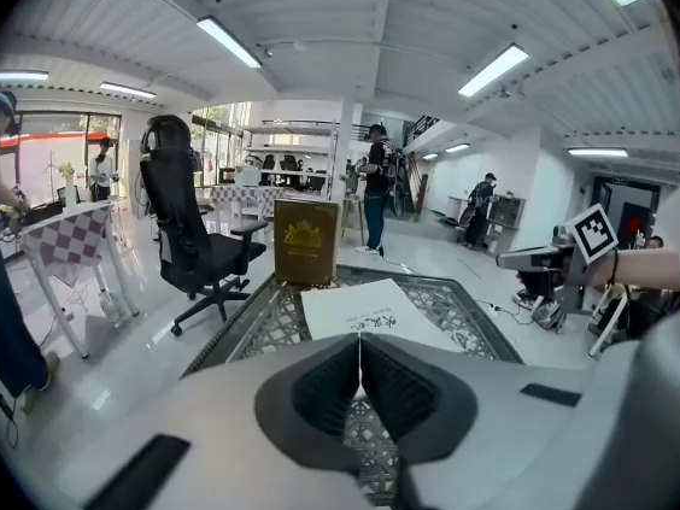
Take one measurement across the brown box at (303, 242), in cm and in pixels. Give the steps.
Actual size ~ 15.8 cm
Edges: (274, 242), (335, 242)
Size in the image = 335 - 274 = 61 px
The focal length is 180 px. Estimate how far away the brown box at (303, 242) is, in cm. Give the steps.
Depth = focal length * actual size / size in the image = 180 * 15.8 / 61 = 46.6 cm
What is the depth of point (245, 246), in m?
0.900
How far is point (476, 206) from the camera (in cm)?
350.3
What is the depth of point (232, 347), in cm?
25.6
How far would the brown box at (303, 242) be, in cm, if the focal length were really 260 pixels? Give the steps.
Depth = focal length * actual size / size in the image = 260 * 15.8 / 61 = 67.3 cm
